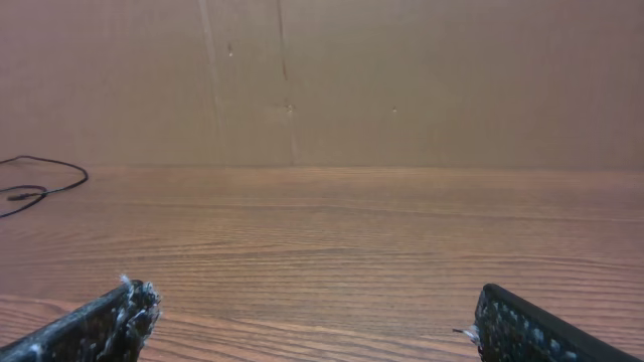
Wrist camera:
At what distance from the camera does point x=371, y=223 appear? 45.7 centimetres
At what distance from the camera does point x=106, y=278 appear? 38.7 centimetres
At what distance from the camera does point x=519, y=266 appear? 36.0 centimetres
At what distance from the camera does point x=242, y=201 appear? 54.1 centimetres
At what distance from the camera does point x=373, y=306 appear? 32.5 centimetres
At what distance from the camera does point x=21, y=82 appear? 69.0 centimetres
